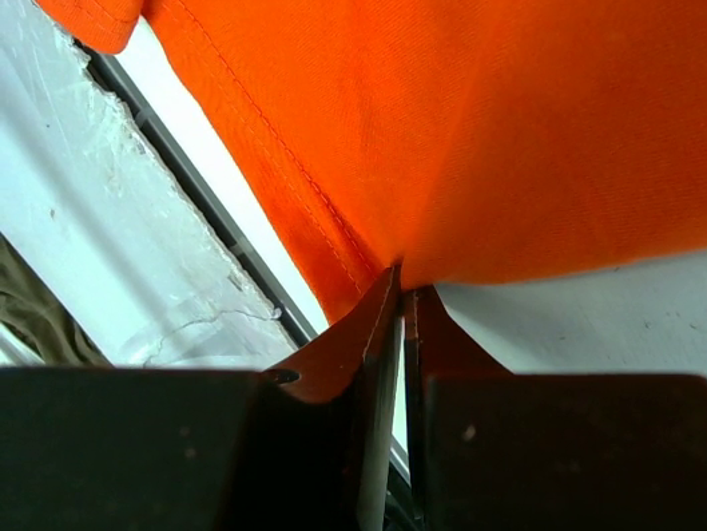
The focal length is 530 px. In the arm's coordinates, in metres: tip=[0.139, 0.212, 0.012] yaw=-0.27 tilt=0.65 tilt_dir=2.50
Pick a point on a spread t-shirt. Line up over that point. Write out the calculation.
Spread t-shirt: at (535, 67)
Spot straight below the gripper: (411, 274)
Gap right in the picture ≈ 0.032 m
Gap up in the picture ≈ 0.072 m
Picture right, in the arm's axes = (cos(yaw), sin(yaw)) = (cos(-0.27), sin(-0.27)) = (0.964, -0.267)
Picture up, in the arm's axes = (-sin(yaw), cos(yaw)) = (0.267, 0.964)
Move = gap right × picture right + gap up × picture up = 0.032 × (0.964, -0.267) + 0.072 × (0.267, 0.964) = (0.050, 0.061) m
Goal = tip + move = (0.139, 0.212) + (0.050, 0.061) = (0.189, 0.273) m
Length of the move = √(0.050² + 0.061²) = 0.079 m
Lined up already (within 0.02 m)? 0.079 ≥ 0.02, so no
